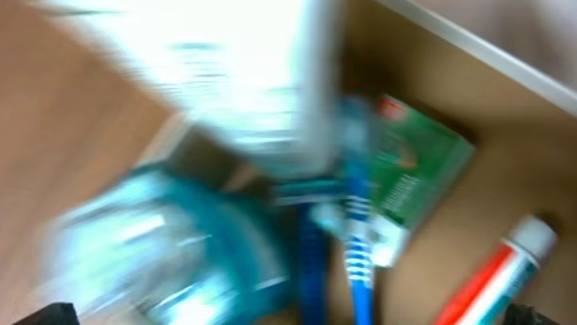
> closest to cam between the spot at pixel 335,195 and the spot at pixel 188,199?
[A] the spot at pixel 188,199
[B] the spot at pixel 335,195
[A]
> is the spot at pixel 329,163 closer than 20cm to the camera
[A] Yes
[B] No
[B]
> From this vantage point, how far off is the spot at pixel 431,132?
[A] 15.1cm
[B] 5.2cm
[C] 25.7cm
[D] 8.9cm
[C]
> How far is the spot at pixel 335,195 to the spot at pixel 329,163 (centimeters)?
2.2cm
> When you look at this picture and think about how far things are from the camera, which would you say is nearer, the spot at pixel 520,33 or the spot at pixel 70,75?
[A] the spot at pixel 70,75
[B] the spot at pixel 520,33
[B]
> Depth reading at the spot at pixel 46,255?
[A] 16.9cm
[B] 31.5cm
[B]
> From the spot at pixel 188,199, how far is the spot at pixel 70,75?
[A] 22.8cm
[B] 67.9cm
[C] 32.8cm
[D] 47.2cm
[A]
